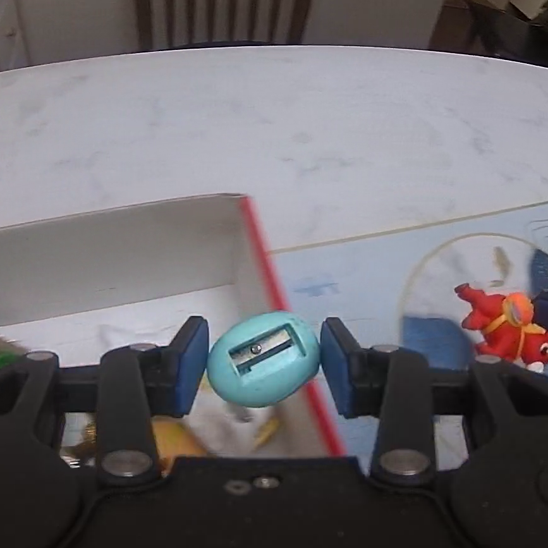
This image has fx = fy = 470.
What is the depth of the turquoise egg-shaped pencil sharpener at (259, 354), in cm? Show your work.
Actual size ≈ 2.8 cm
Opposite edges: (239, 323), (286, 397)
Size in pixels = √((286 − 239)² + (397 − 323)²) = 88 px
Depth = focal length × actual size ÷ size in pixels = 470 × 2.8 ÷ 88 = 15.0 cm
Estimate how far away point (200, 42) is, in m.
1.12
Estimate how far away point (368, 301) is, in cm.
37.1
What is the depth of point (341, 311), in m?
0.36
